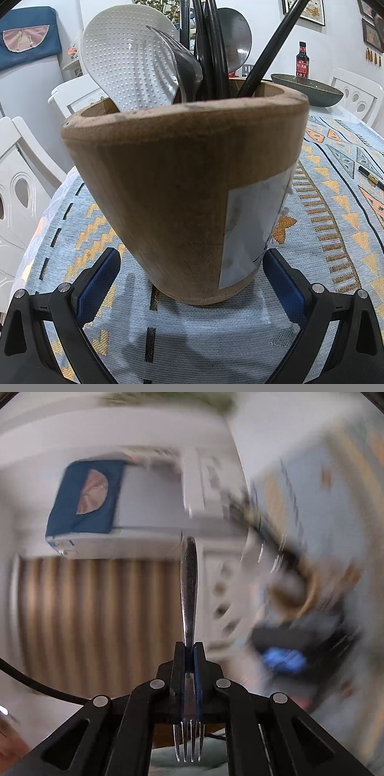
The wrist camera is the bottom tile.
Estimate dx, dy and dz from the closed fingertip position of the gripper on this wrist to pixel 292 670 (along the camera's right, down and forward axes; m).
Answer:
(0.123, 0.049, 0.046)

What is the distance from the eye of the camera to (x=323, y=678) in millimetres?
159

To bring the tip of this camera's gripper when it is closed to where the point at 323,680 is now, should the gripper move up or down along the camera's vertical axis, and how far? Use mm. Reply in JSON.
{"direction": "down", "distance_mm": 66}

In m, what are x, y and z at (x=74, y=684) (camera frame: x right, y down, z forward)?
(-1.068, 0.883, 1.210)

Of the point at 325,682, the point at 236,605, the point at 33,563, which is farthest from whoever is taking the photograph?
the point at 33,563

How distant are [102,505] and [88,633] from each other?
1.041 m

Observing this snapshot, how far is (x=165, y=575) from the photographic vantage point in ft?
5.266

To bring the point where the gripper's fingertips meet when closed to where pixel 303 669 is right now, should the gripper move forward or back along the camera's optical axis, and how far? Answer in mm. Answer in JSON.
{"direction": "forward", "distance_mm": 33}

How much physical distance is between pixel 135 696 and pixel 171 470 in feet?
4.146

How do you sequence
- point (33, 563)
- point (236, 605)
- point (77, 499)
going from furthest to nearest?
point (33, 563), point (77, 499), point (236, 605)

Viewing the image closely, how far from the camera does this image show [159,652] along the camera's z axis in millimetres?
1518

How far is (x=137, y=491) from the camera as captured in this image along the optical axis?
94.4 centimetres

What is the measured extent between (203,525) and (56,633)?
1.455 m

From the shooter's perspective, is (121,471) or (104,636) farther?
(104,636)

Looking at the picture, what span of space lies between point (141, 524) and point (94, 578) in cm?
75.2

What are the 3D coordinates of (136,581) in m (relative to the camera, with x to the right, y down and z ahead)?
(-0.468, -0.031, 1.514)

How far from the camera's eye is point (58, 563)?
1.268 m

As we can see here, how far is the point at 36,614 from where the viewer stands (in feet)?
3.767

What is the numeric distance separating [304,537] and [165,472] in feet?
3.376

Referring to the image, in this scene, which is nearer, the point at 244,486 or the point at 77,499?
the point at 244,486

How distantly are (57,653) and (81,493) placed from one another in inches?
51.40

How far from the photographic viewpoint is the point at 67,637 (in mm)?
1244

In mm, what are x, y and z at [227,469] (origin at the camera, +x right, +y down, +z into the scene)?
(140, -445, 597)

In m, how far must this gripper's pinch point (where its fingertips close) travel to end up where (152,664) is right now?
1.556

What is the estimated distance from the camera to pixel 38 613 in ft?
3.807

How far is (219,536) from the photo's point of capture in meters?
1.120

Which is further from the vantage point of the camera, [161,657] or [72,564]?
[161,657]
